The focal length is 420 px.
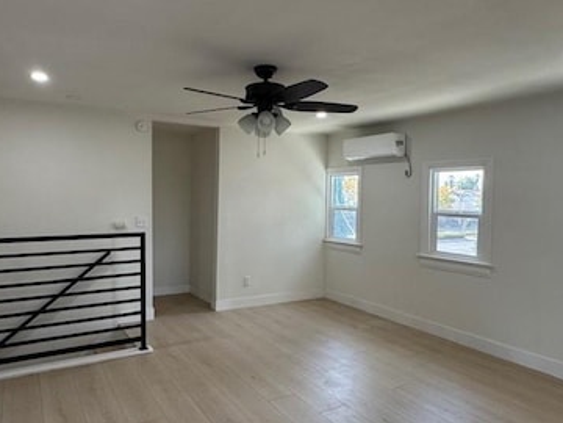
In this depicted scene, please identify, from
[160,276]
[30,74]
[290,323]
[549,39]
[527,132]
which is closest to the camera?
[549,39]

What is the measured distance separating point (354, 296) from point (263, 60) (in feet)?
12.3

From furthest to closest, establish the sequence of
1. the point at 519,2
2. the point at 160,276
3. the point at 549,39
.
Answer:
1. the point at 160,276
2. the point at 549,39
3. the point at 519,2

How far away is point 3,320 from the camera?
3.86m

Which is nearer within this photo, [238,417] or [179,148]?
[238,417]

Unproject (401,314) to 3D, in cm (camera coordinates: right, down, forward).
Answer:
(135, 119, 507)

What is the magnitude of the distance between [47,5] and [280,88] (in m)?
1.46

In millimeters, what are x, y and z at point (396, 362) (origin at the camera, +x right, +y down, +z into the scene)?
(991, 1343, 3878)

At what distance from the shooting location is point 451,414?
3027 millimetres

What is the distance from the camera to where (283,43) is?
2.52 metres

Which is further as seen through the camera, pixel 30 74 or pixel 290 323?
pixel 290 323

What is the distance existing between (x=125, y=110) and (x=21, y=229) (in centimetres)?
161

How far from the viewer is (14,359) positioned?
10.5 ft

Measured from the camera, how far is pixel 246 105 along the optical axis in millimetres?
3342

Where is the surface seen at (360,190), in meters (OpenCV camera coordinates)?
(0.98, -0.27, 5.60)

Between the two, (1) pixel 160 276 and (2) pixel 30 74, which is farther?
(1) pixel 160 276

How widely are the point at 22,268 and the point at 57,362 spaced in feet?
3.23

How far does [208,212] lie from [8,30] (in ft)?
11.5

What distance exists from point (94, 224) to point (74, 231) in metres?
0.21

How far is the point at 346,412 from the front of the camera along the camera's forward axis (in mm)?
2958

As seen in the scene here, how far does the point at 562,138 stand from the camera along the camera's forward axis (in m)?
3.72

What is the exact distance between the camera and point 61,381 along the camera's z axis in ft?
10.4

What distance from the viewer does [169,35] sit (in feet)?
7.70
